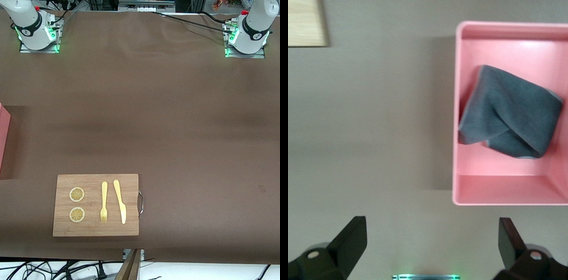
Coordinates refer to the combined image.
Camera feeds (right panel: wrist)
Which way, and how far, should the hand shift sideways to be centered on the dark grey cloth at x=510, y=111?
14 cm to the right to line up with the dark grey cloth at x=510, y=111.

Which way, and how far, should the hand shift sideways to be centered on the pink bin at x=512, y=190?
15 cm to the right to line up with the pink bin at x=512, y=190.

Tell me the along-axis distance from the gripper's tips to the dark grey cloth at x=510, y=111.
It's 30 cm.

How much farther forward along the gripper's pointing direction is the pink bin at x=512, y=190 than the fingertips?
31 cm from the fingertips.

